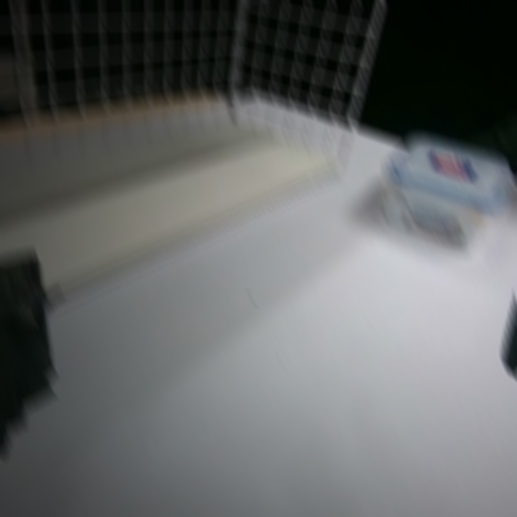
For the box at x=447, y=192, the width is 89 millimetres.
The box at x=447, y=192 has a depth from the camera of 367 millimetres.
